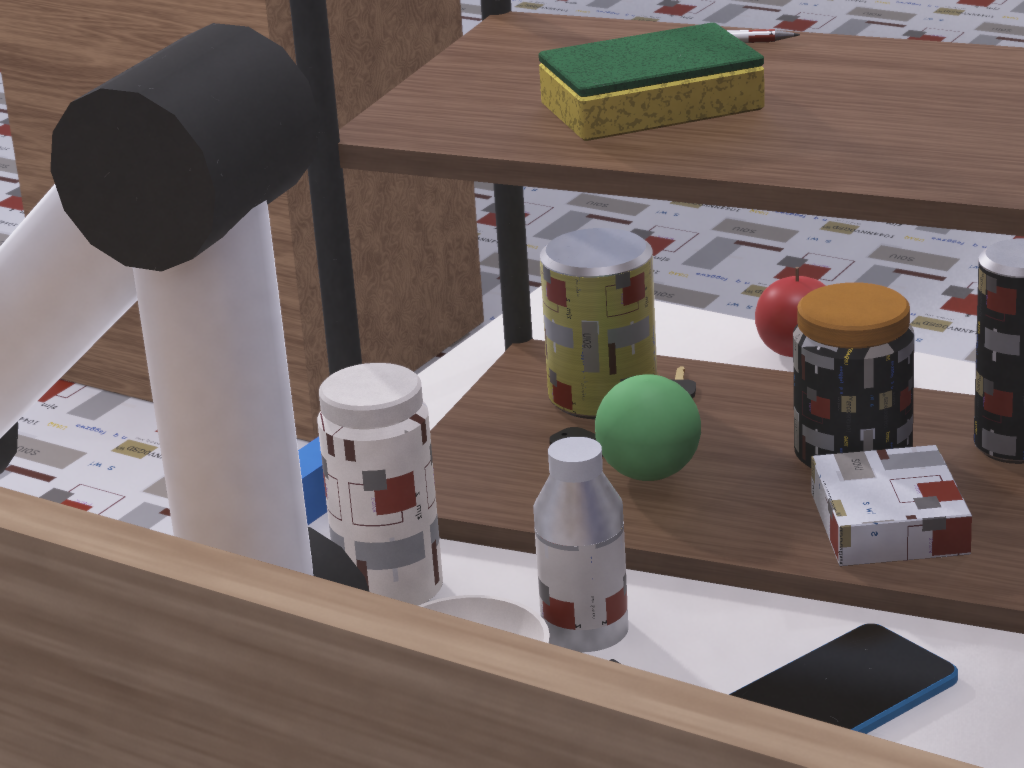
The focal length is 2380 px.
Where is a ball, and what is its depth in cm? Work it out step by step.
Position in the image: (648, 427)
Edges: (648, 374), (648, 480)
Size in pixels = 480 - 374 = 106 px
Real size ≈ 6.6 cm
Depth = focal length * real size / size in pixels = 2380 * 6.6 / 106 = 148.2 cm
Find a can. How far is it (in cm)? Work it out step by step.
Position in the image: (596, 315)
Edges: (544, 325), (654, 321)
Size in pixels = sqrt((654 - 544)^2 + (325 - 321)^2) = 110 px
Real size ≈ 7.2 cm
Depth = focal length * real size / size in pixels = 2380 * 7.2 / 110 = 155.8 cm
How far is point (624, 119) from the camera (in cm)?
136.3
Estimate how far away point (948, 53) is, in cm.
146.1
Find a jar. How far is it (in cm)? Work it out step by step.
Position in the image: (381, 478)
Edges: (325, 490), (433, 480)
Size in pixels = sqrt((433 - 325)^2 + (490 - 480)^2) = 108 px
Real size ≈ 6.2 cm
Depth = focal length * real size / size in pixels = 2380 * 6.2 / 108 = 136.6 cm
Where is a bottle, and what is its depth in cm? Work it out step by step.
Position in the image: (580, 550)
Edges: (536, 546), (624, 542)
Size in pixels = sqrt((624 - 536)^2 + (546 - 542)^2) = 88 px
Real size ≈ 4.9 cm
Depth = focal length * real size / size in pixels = 2380 * 4.9 / 88 = 132.5 cm
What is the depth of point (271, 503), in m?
1.012
